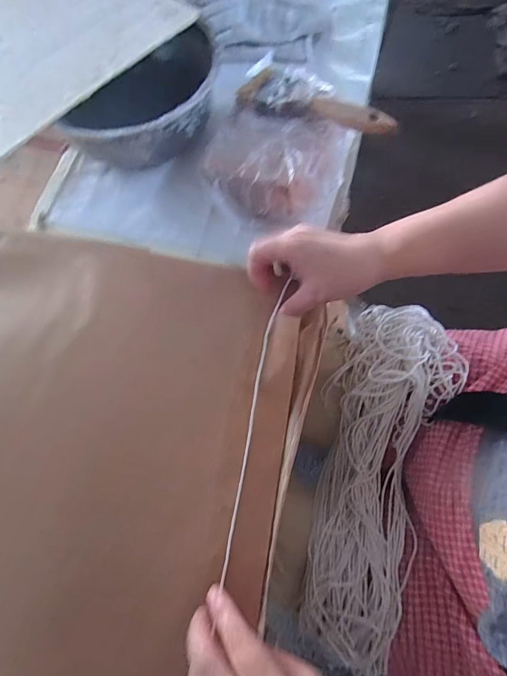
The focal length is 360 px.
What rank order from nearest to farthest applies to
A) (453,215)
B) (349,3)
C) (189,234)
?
1. (453,215)
2. (189,234)
3. (349,3)

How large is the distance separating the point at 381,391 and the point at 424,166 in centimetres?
132.1

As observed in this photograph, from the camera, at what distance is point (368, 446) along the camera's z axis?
39.1cm

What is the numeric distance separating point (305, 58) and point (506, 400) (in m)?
0.50

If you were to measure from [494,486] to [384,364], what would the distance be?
150 mm

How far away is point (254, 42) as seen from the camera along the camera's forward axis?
1.654ft

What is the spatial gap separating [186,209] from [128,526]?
0.33m

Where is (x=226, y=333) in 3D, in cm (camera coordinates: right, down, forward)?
(-2.4, -0.3, 33.3)

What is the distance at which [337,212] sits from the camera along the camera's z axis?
0.40m

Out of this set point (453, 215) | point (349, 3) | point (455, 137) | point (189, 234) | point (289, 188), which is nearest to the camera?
point (453, 215)

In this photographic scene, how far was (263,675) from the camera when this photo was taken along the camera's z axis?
0.21m

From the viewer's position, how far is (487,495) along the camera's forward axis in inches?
10.84

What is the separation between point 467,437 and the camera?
32.2 centimetres

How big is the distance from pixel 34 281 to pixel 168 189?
0.18 meters

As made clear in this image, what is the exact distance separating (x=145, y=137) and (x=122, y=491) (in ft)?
1.13

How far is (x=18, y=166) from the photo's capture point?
47.6cm

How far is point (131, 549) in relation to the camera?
282mm

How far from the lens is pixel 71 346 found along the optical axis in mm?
324

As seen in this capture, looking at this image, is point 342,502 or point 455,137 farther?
point 455,137

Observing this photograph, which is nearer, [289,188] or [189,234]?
[289,188]

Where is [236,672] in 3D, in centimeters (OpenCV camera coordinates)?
(-1.0, 20.8, 21.7)

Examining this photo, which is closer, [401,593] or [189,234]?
[401,593]

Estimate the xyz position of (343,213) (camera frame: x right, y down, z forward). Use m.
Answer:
(0.100, -0.137, 0.404)
